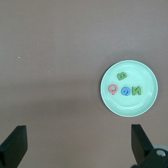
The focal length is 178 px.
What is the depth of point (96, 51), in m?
0.635
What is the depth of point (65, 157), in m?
0.650
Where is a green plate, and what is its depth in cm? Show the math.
Location: (144, 76)
Edges: (100, 88), (157, 88)
Size in the image = 157 − 100 = 57 px
True size ≈ 19.8 cm
Distance from the camera = focal length × true size / size in the image = 178 × 19.8 / 57 = 61.8 cm
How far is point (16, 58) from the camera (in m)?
0.642
